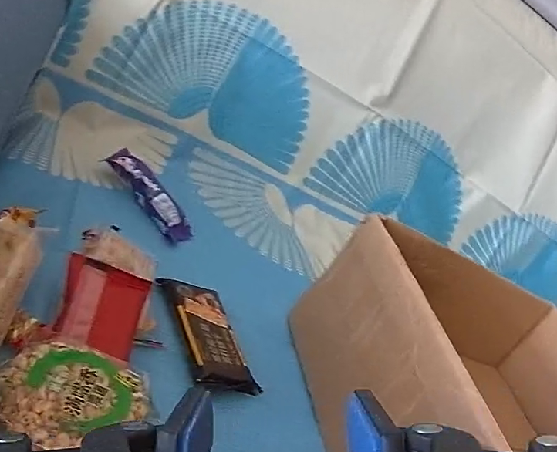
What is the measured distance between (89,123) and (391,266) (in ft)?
1.21

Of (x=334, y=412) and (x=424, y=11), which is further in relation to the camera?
(x=424, y=11)

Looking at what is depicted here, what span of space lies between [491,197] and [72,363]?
0.73 metres

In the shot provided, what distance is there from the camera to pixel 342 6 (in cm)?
68.3

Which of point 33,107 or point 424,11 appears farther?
point 424,11

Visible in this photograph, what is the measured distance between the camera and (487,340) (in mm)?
599

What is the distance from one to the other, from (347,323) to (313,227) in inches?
10.95

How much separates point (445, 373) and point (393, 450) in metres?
0.25

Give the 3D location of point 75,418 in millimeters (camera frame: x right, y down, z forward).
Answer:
(-100, 93, 259)

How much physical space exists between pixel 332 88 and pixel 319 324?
34.6cm

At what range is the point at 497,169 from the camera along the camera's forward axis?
0.85m

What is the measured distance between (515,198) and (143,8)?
628 mm

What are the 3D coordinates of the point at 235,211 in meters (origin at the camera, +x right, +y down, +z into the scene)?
(-0.049, -0.016, 0.655)

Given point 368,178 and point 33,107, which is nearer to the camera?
point 33,107

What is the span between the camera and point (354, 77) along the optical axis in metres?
0.72

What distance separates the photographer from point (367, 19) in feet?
2.29

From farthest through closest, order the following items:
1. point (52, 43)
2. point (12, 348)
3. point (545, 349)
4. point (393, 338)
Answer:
point (545, 349) → point (52, 43) → point (393, 338) → point (12, 348)

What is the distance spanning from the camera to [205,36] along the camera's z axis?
63.6 cm

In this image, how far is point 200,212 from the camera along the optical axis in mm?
608

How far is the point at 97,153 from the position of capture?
57.9 centimetres

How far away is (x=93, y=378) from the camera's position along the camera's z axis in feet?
0.94

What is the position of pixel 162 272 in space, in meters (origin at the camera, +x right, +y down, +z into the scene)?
(-0.098, 0.039, 0.478)

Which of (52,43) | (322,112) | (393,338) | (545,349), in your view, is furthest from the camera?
(322,112)
